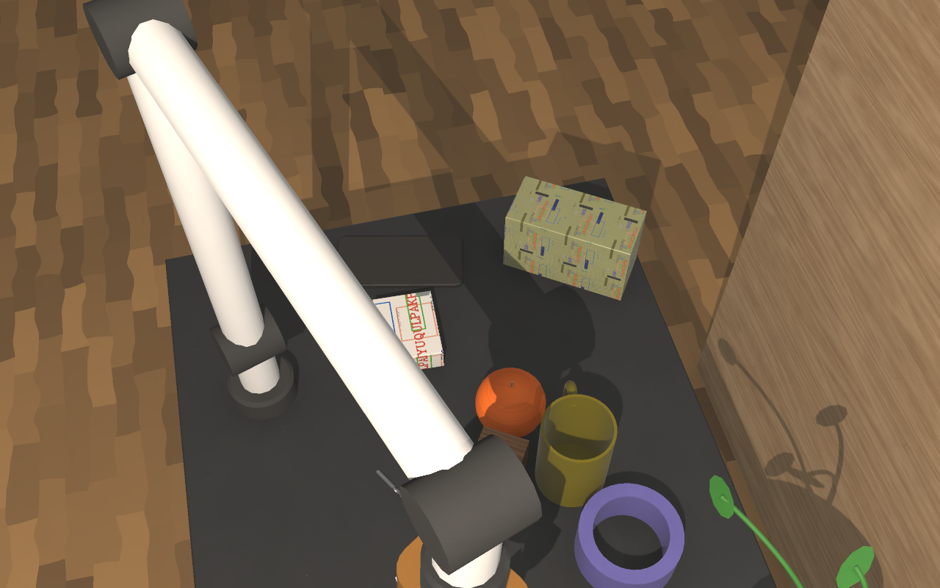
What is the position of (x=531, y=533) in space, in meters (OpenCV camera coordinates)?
(0.063, 0.247, 1.052)

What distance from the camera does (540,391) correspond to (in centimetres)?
108.2

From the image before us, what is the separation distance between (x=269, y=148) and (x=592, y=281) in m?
1.16

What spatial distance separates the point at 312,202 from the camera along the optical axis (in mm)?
2091

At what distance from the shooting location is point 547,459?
1010 mm

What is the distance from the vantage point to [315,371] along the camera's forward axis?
3.813ft

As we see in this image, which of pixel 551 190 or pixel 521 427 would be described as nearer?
pixel 521 427

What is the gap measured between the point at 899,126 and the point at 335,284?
74.5 centimetres

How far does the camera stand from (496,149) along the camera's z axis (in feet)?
7.14

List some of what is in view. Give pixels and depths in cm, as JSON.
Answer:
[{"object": "box", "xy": [415, 325], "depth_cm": 116.2}]

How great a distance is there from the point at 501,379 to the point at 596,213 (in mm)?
238

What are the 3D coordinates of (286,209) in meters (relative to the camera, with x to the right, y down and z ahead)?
(-0.115, -0.053, 0.637)

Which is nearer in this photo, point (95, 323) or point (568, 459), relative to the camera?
point (568, 459)

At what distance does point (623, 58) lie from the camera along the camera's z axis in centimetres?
233.8

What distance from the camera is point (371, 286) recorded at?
1.22 metres

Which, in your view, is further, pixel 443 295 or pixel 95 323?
pixel 95 323

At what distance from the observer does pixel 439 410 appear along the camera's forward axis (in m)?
0.58

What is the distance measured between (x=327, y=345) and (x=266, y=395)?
0.52 m
